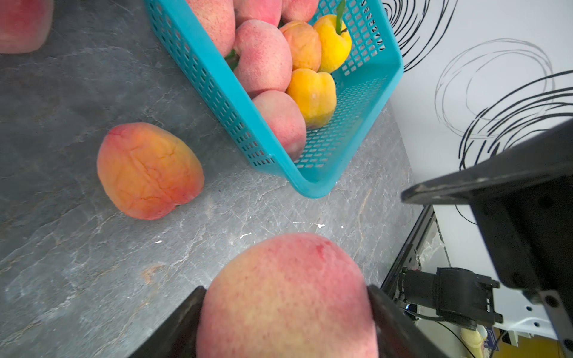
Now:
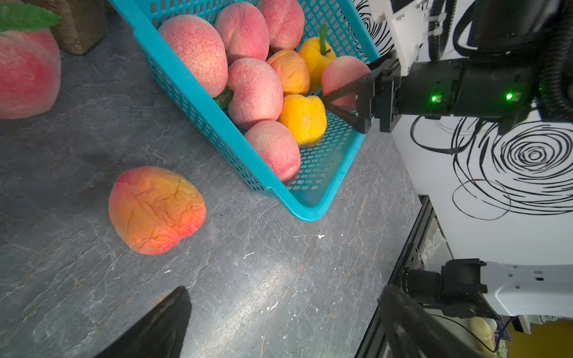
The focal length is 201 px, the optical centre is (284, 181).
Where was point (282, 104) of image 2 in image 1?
[291, 77]
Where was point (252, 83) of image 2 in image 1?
[261, 46]
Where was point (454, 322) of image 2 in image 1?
[445, 327]
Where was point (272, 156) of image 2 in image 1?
[277, 127]
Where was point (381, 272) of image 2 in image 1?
[378, 269]
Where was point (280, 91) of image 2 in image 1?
[290, 61]
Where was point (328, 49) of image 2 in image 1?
[343, 29]
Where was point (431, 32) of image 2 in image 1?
moved
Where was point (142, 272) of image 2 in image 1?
[131, 239]
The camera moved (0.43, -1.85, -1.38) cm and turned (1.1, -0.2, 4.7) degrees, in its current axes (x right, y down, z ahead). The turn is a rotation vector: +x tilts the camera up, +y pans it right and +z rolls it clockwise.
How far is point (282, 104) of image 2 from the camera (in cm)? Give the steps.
Match in image 1: (291, 77)
Lens distortion: small, but non-square pixels can throw off triangulation
Estimated depth: about 26.2 cm
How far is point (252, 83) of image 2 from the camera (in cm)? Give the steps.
Match in image 1: (261, 46)
Lens distortion: small, but non-square pixels can throw off triangulation
Estimated depth: about 22.5 cm
